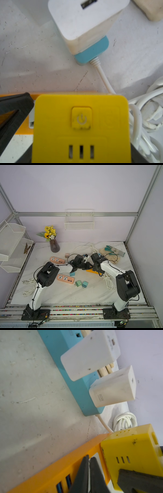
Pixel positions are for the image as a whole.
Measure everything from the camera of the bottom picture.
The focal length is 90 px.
Prompt: Depth to the blue strip located at (77, 389), please. (in inches)
Response: It's roughly 5.5 inches from the lens.

Prompt: Need the left-right offset of the blue strip located at (77, 389) wrt the fingertips. (in inches)
Response: Roughly 0.8 inches to the left for the blue strip located at (77, 389).

